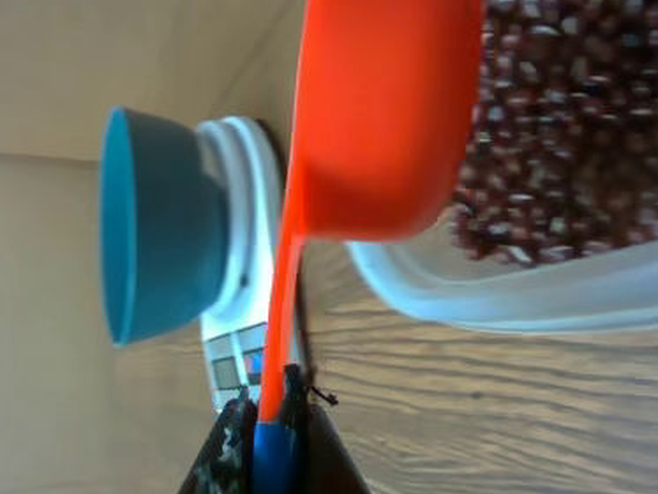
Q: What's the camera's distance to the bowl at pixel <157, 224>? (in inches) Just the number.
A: 13.0
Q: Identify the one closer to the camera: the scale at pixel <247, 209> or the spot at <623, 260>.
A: spot at <623, 260>
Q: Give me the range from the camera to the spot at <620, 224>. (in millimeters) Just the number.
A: 143
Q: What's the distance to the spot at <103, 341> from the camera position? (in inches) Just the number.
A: 43.8
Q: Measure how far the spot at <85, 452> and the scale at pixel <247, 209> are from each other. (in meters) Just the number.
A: 0.931
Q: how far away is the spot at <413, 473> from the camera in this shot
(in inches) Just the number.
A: 10.6
